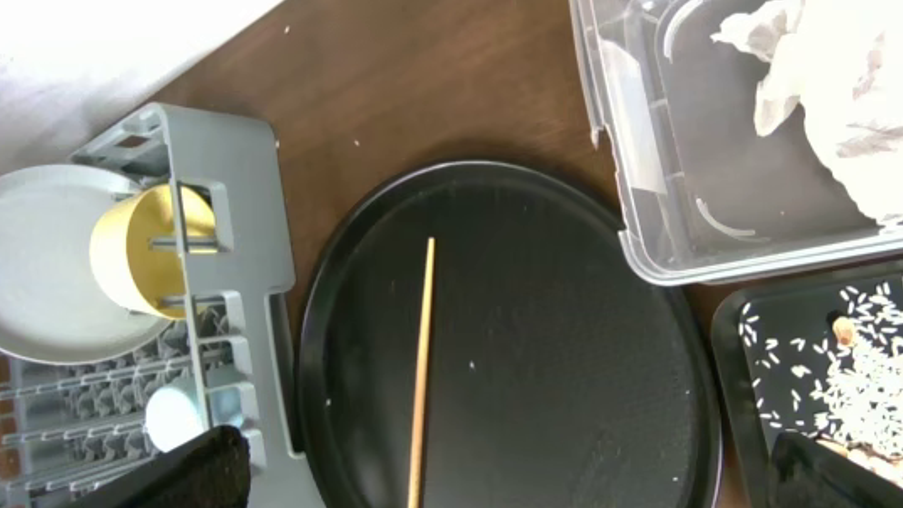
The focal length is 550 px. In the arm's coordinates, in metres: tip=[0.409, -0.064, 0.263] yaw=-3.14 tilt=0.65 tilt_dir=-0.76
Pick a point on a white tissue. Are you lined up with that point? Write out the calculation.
White tissue: pixel (885, 46)
Where the gripper would land if lowered straight down: (720, 318)
Gap right in the image ≈ 0.078 m
Gap up in the image ≈ 0.137 m
Image right, in the arm's axes = (cos(yaw), sin(yaw)) = (cos(-3.14), sin(-3.14)) = (-1.000, -0.002)
Image up, in the arm's axes = (-sin(yaw), cos(yaw)) = (0.002, -1.000)
Move = gap right × image right + gap up × image up = 0.078 × (-1.000, -0.002) + 0.137 × (0.002, -1.000) = (-0.078, -0.137) m
New position = tip + move = (0.409, -0.064) + (-0.078, -0.137) = (0.331, -0.201) m
Distance to move = √((-0.078)² + (-0.137)²) = 0.158 m
Lined up (within 0.02 m)? 0.158 ≥ 0.02, so no
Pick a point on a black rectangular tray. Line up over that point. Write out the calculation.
Black rectangular tray: pixel (796, 303)
Where the gripper would land if lowered straight down: (720, 318)
Gap right in the image ≈ 0.041 m
Gap up in the image ≈ 0.011 m
Image right, in the arm's axes = (cos(yaw), sin(yaw)) = (cos(-3.14), sin(-3.14)) = (-1.000, -0.002)
Image up, in the arm's axes = (-sin(yaw), cos(yaw)) = (0.002, -1.000)
Move = gap right × image right + gap up × image up = 0.041 × (-1.000, -0.002) + 0.011 × (0.002, -1.000) = (-0.041, -0.011) m
New position = tip + move = (0.409, -0.064) + (-0.041, -0.011) = (0.368, -0.075) m
Distance to move = √((-0.041)² + (-0.011)²) = 0.042 m
Lined up to begin with (within 0.02 m)? 0.042 ≥ 0.02, so no
